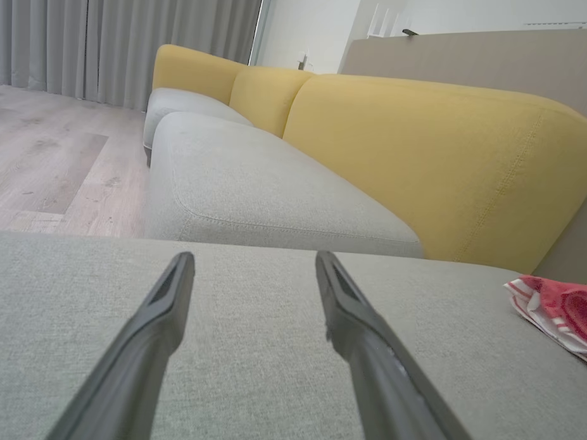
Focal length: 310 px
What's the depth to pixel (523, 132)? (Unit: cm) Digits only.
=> 64.9
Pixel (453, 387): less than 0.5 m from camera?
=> yes
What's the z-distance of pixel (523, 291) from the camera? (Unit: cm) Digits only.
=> 36.8
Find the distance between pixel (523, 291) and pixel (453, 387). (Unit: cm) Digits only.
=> 21.0
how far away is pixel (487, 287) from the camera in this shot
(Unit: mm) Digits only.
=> 441
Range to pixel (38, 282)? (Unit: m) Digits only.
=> 0.190
